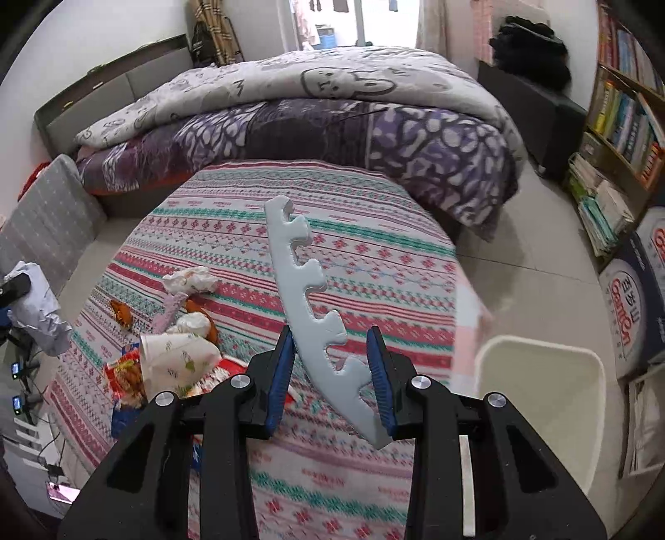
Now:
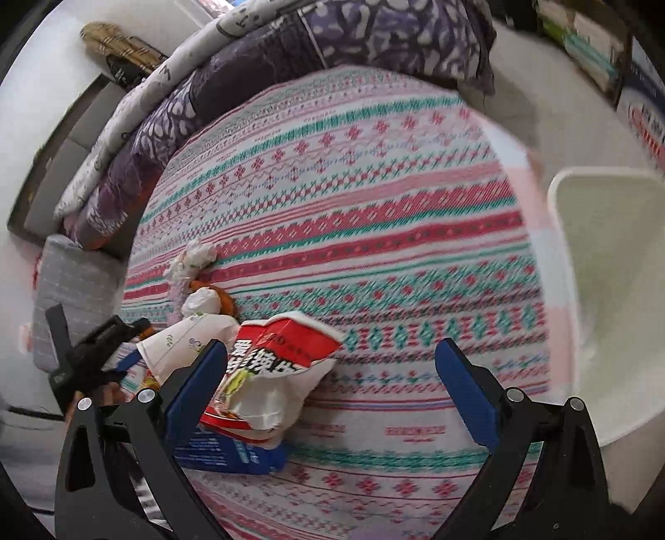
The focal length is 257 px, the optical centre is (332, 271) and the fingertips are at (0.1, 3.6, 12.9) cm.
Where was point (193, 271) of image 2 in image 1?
[192, 291]
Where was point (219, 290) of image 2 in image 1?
[210, 319]
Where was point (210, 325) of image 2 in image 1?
[201, 347]
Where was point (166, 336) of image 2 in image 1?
[166, 341]
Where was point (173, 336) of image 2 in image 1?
[172, 343]
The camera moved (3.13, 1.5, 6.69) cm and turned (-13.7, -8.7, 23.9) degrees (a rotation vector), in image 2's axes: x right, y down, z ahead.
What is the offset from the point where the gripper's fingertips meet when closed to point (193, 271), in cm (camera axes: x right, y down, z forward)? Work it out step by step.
In image 1: (192, 291)
Lens distortion: noticeable, but triangulation still works here
Corrected for the turn = (192, 291) rotated by (13.7, 8.7, -23.9) degrees = (246, 275)
Parallax in x = 246 - 193 = 53 px
Pixels from centre = 246 - 332 = -86 px
Depth = (focal length × move right - pixels from centre × move ahead) / parallax = (257 × 3.13 - (-86) × 6.69) / 53 = (804.41 - (-575.34)) / 53 = 1379.75 / 53 = 26.0 cm
Right of the camera ≈ -15.7 cm
Down from the camera ≈ -0.1 cm
From the fingertips = (right, down, depth) - fingertips = (-15.7, -0.1, 26.0) - (0.1, 3.6, 12.9) = (-15.8, -3.7, 13.1) cm
Would closing now pinch that exact spot? no
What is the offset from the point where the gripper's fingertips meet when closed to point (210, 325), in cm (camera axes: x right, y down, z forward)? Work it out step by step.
In image 1: (201, 347)
Lens distortion: noticeable, but triangulation still works here
Corrected for the turn = (201, 347) rotated by (13.7, 8.7, -23.9) degrees = (277, 316)
Parallax in x = 277 - 210 = 67 px
Pixels from centre = 277 - 332 = -55 px
Depth = (focal length × move right - pixels from centre × move ahead) / parallax = (257 × 3.13 - (-55) × 6.69) / 67 = (804.41 - (-367.95)) / 67 = 1172.36 / 67 = 17.5 cm
Right of the camera ≈ -9.2 cm
Down from the camera ≈ 4.0 cm
From the fingertips = (right, down, depth) - fingertips = (-9.2, 4.0, 17.5) - (0.1, 3.6, 12.9) = (-9.3, 0.4, 4.6) cm
Would closing now pinch that exact spot? no
